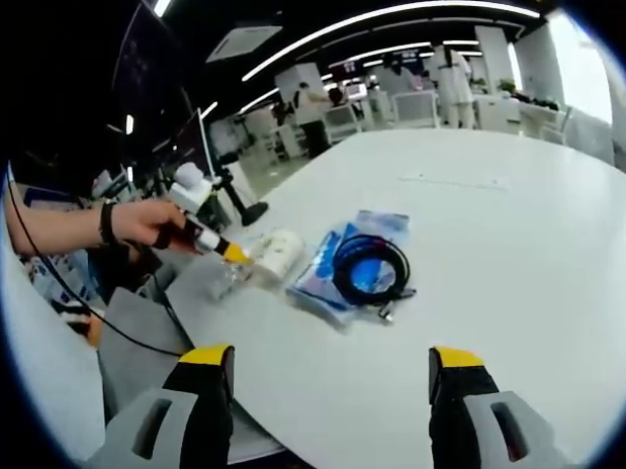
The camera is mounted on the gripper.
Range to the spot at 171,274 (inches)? 55.1 inches
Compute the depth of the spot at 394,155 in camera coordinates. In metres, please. 0.659 metres
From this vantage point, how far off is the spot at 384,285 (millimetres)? 271 millimetres
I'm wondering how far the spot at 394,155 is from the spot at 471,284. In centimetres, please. 56.0 centimetres
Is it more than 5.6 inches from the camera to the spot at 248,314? yes
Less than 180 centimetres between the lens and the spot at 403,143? yes
